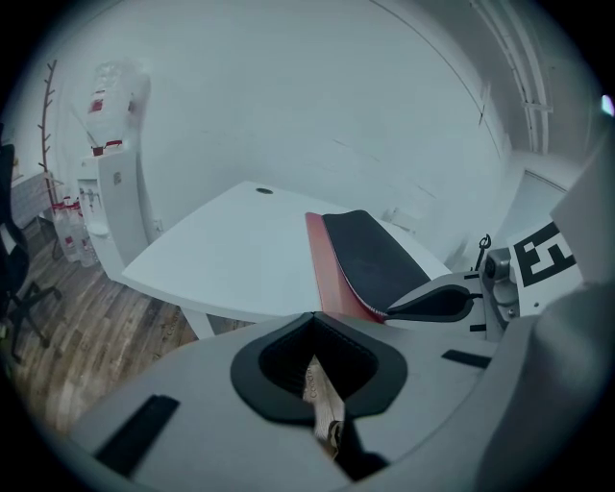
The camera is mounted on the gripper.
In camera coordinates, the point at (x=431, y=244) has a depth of 127.9 cm.
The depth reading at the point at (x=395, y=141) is 69.6 cm.
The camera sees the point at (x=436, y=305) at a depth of 12.7 cm.
